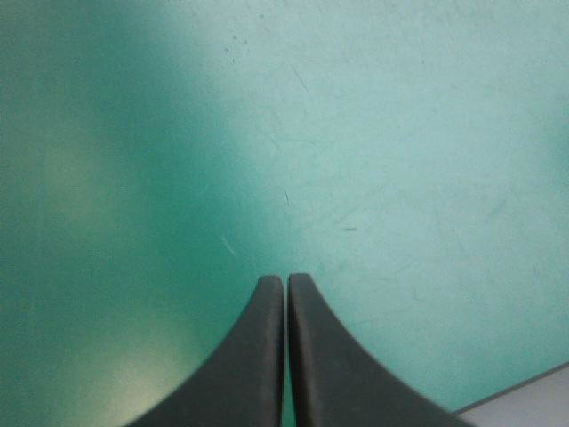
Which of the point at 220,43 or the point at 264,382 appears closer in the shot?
the point at 264,382

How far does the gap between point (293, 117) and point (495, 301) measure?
190mm

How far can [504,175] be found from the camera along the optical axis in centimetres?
31.2

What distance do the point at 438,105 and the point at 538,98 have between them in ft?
0.232

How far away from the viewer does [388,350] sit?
28.8 centimetres

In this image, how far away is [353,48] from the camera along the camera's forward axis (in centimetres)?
35.4

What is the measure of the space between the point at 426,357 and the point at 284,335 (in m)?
0.217

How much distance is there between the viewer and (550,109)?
0.323 meters

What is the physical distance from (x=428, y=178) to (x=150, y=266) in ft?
0.687

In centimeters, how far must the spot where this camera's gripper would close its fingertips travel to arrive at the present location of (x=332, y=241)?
19.4

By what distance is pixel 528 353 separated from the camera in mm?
280

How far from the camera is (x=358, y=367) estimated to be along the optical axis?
7.4cm

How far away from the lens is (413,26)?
13.96 inches

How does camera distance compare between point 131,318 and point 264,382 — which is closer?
point 264,382

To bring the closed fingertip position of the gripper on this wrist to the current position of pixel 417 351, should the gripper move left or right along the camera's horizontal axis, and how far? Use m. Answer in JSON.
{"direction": "right", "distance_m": 0.086}

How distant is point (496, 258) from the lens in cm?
29.7

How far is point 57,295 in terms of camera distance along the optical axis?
316 millimetres

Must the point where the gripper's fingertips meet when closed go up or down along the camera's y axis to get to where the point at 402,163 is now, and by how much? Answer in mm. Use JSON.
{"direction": "up", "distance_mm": 52}

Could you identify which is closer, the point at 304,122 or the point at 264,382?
the point at 264,382

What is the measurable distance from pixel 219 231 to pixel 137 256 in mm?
61

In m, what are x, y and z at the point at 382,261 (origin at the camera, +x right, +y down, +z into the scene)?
(0.070, 0.049, 0.304)

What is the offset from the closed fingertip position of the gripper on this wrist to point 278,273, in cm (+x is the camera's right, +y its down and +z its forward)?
(-0.3, 2.6, 18.7)

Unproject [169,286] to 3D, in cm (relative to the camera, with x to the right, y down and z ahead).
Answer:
(-7.9, 6.7, 31.1)

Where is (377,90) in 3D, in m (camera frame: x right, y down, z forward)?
(0.074, -0.078, 0.341)

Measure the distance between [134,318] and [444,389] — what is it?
20.9cm
